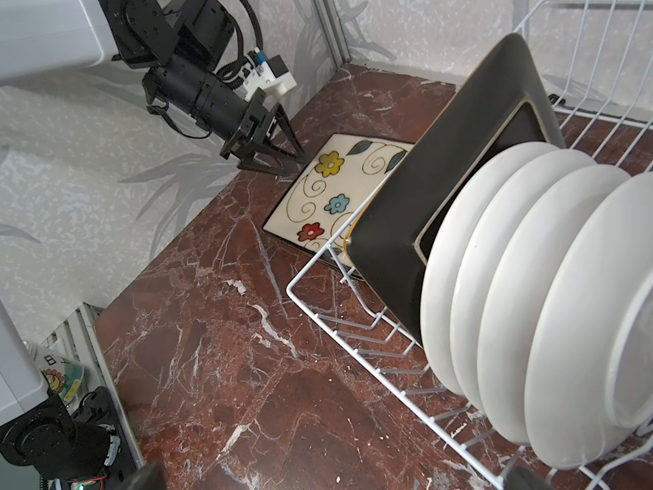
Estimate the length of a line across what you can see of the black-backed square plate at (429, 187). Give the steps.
Actual size ≈ 19.0 cm
Opposite edges: (378, 296), (539, 76)
Size in pixels = √((539 − 378)² + (296 − 76)²) = 273 px
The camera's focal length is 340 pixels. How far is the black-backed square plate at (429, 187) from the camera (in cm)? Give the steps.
Distance from the camera = focal length × actual size ÷ size in pixels = 340 × 19.0 ÷ 273 = 23.7 cm
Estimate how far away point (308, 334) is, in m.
0.448
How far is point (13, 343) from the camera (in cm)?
33.6
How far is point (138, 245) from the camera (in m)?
0.696
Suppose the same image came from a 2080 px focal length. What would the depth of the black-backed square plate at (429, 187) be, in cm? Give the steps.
Distance from the camera = focal length × actual size ÷ size in pixels = 2080 × 19.0 ÷ 273 = 144.8 cm
